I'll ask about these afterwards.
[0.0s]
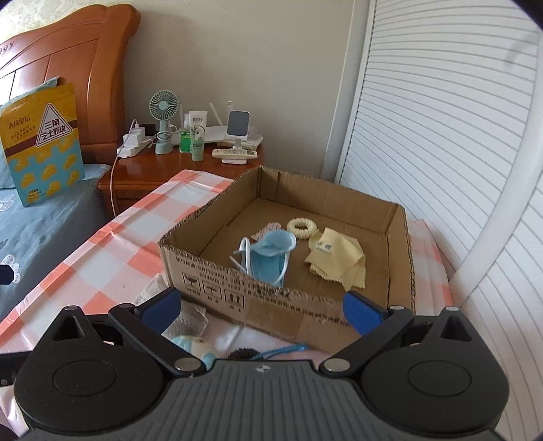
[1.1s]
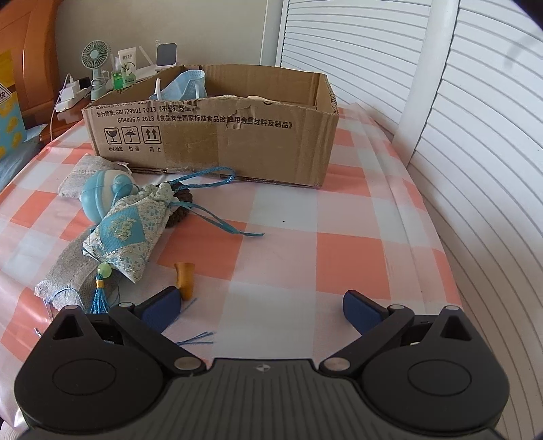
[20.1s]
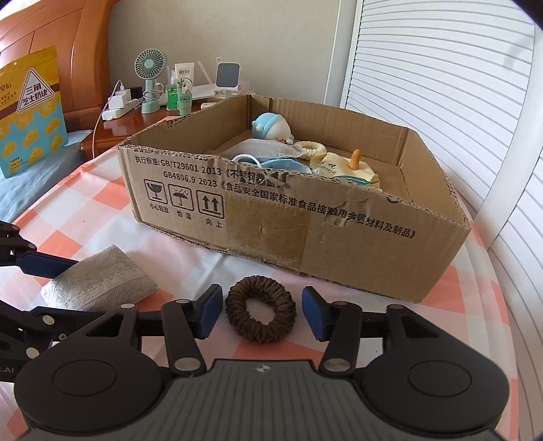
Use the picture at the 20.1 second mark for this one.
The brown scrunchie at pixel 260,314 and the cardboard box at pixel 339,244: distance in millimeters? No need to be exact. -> roughly 64 millimetres
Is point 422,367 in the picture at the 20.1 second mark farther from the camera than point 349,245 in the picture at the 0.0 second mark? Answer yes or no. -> no
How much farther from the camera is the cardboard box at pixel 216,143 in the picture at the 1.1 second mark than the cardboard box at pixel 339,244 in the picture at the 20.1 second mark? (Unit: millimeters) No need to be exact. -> 59 millimetres
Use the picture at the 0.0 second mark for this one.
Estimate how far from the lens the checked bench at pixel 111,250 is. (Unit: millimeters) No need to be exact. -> roughly 322 millimetres
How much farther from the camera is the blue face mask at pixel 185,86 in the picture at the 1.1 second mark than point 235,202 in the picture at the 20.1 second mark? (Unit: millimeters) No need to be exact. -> 59 millimetres
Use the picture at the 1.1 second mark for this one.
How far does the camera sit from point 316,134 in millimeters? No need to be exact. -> roughly 191 millimetres
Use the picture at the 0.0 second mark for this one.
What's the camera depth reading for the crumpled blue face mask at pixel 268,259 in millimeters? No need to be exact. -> roughly 260 millimetres
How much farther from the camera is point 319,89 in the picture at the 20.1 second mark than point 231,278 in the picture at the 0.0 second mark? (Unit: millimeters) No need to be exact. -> 629 millimetres
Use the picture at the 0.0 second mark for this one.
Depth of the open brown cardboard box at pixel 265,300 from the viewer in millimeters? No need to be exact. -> roughly 217 millimetres
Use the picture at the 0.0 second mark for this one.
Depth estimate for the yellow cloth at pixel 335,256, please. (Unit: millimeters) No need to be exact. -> roughly 314 millimetres
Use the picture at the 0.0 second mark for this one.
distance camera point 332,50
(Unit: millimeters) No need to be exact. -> roughly 742 millimetres
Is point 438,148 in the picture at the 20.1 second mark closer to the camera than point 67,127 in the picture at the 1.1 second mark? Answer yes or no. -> yes
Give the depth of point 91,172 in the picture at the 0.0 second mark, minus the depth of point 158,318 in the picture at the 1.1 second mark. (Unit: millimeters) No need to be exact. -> 577 millimetres
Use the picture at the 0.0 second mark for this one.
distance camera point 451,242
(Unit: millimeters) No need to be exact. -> roughly 388 millimetres
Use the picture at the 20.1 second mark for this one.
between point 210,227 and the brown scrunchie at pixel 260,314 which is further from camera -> point 210,227
